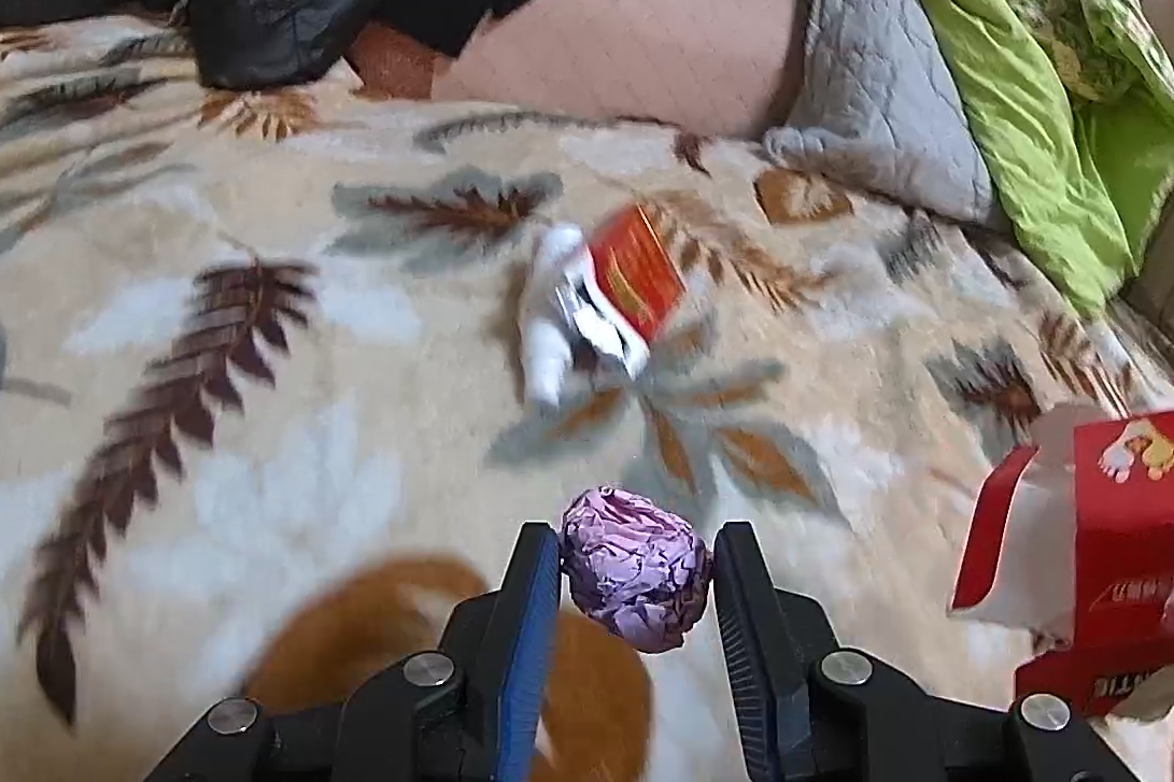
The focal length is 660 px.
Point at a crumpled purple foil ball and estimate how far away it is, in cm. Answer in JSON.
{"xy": [637, 581], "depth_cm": 11.1}
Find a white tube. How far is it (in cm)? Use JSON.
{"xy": [551, 333], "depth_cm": 28.2}
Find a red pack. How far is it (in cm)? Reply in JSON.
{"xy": [637, 280], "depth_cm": 31.3}
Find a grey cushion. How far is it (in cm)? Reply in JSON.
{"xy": [879, 108], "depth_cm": 59.9}
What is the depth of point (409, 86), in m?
0.55
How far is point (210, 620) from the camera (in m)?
0.15
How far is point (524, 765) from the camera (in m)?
0.07
